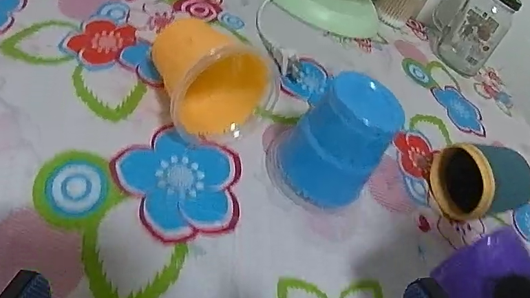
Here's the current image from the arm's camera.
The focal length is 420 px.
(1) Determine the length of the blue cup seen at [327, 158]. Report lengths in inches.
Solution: 3.6 inches
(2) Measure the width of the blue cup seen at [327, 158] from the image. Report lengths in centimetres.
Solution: 5.9 centimetres
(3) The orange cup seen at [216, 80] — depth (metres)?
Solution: 0.331 metres
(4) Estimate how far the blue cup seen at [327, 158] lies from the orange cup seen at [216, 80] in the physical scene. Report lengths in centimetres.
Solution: 11.7 centimetres
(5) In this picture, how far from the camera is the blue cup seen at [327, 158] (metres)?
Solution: 0.259 metres
